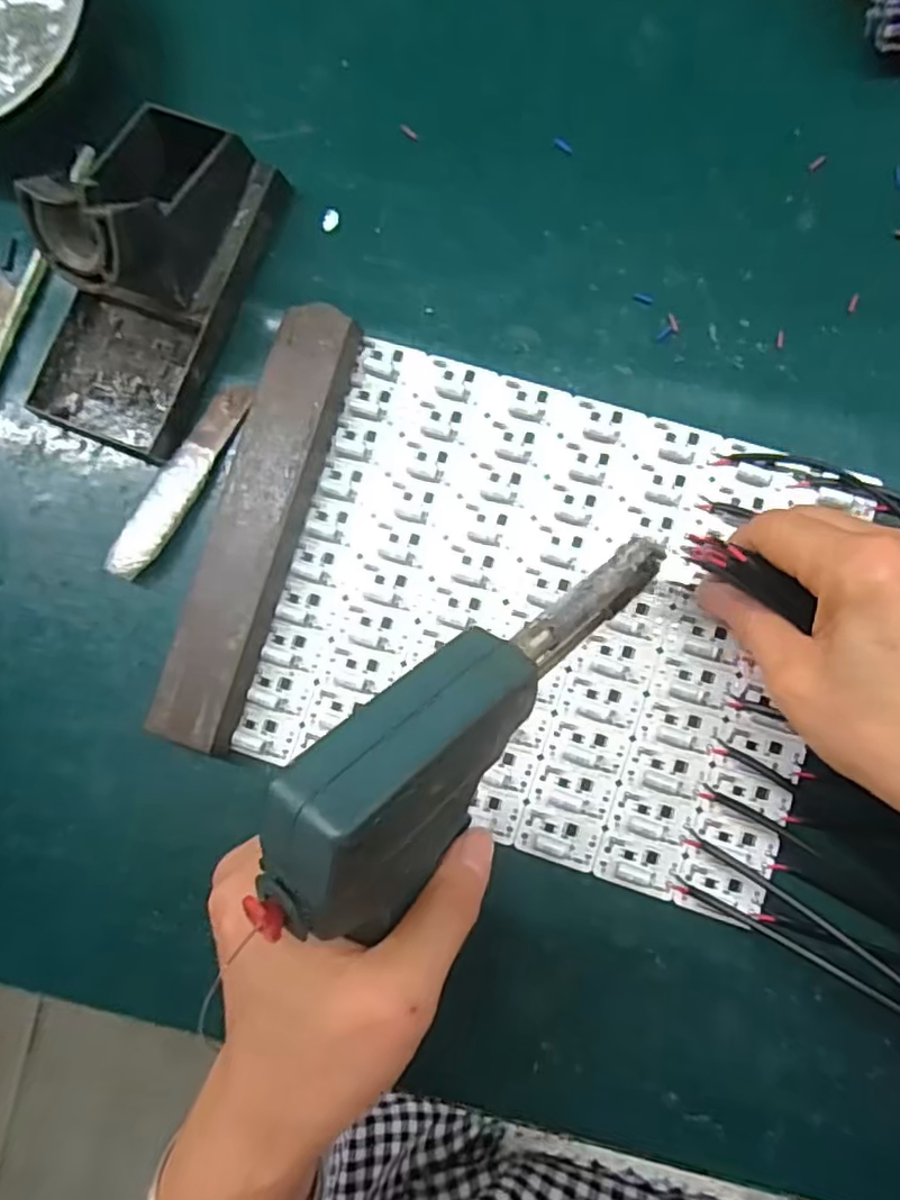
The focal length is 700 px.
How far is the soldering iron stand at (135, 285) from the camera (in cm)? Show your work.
Opposite edges: (188, 116), (51, 424)
True span ~ 14.7 cm
Span in pixels = sqrt((188 - 51)**2 + (424 - 116)**2) = 337 px
Distance from the camera = focal length * true span / span in pixels = 700 * 14.7 / 337 = 30.5 cm
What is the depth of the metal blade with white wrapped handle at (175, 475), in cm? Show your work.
Opposite edges: (245, 384), (118, 578)
True span ~ 10.7 cm
Span in pixels = sqrt((245 - 118)**2 + (578 - 384)**2) = 232 px
Distance from the camera = focal length * true span / span in pixels = 700 * 10.7 / 232 = 32.3 cm
